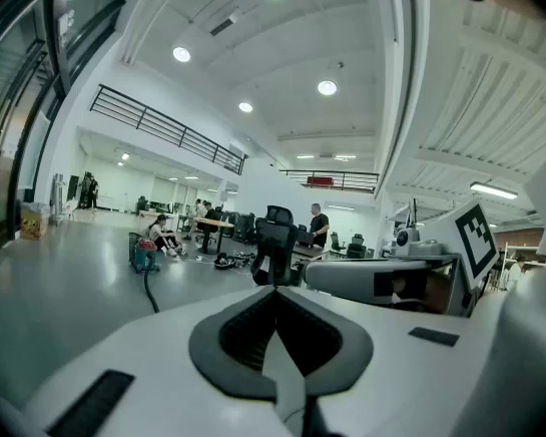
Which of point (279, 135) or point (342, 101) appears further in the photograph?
point (279, 135)

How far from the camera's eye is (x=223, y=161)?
6.282 meters

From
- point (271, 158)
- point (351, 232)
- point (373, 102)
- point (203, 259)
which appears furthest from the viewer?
point (271, 158)

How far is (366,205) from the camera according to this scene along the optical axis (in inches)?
220.23

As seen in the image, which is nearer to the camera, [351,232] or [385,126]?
[385,126]

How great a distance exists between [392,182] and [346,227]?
13.110 ft

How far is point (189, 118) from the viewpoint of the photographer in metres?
4.528

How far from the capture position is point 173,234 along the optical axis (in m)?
2.932

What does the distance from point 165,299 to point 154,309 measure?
0.761ft

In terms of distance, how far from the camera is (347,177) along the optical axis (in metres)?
6.215

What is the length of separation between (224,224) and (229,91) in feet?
17.907

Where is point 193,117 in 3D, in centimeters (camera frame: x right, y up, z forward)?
(-298.3, 376.4, 464.1)

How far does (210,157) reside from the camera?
570.2 centimetres

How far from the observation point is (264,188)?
605.5 centimetres

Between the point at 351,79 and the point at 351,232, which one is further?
the point at 351,232

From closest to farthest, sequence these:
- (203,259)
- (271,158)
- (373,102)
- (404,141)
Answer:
(404,141)
(203,259)
(373,102)
(271,158)

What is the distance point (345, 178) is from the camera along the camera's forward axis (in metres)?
6.279

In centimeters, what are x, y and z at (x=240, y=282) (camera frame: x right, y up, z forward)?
(-51.9, -103.7, 234.0)

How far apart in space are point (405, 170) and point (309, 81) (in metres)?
4.355

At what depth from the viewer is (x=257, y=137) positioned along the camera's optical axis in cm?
737.6

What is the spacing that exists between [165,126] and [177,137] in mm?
569

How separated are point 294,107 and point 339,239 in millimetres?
6153

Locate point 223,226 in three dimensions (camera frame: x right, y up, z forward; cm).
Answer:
(-109.8, -17.2, 329.7)
